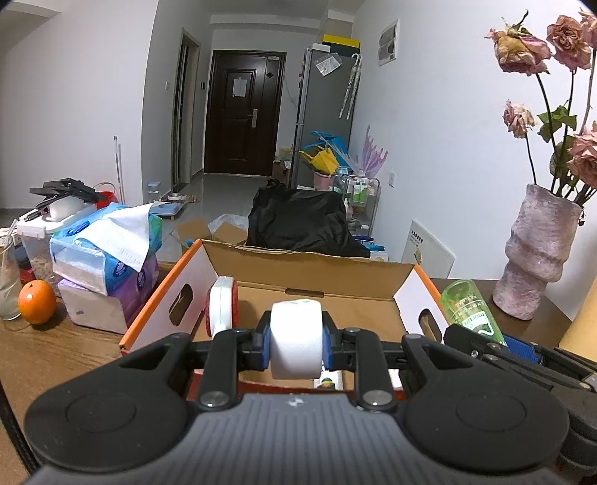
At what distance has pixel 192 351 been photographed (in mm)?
91

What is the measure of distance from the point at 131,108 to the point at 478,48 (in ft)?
8.510

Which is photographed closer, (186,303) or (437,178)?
(186,303)

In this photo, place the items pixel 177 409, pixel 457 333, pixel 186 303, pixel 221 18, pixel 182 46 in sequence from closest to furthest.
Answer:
1. pixel 177 409
2. pixel 457 333
3. pixel 186 303
4. pixel 182 46
5. pixel 221 18

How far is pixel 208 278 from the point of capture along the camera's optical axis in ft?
1.269

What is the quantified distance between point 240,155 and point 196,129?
907 millimetres

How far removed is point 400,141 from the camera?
5.176 ft

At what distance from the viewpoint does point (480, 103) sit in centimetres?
81.2

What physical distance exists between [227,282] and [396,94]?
1.861 m

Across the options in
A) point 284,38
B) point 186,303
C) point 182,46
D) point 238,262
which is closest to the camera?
point 186,303

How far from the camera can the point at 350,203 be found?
1850 millimetres

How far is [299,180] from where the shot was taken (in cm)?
288.8

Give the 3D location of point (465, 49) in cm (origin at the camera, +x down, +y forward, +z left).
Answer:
(-88.6, 82.6, -74.6)

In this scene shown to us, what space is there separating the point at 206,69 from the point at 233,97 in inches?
26.37

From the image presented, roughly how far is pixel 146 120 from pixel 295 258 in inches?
99.52

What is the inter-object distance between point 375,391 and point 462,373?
0.088ft

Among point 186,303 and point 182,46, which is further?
point 182,46

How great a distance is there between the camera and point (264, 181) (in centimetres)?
425.9

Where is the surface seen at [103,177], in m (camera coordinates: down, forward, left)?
(-0.695, 2.179, 1.882)

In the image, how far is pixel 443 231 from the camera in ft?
3.679

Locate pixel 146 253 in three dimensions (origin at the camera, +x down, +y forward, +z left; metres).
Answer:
(0.006, 0.305, 0.182)

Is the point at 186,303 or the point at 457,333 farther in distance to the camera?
the point at 186,303

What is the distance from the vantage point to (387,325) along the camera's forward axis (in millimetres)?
372
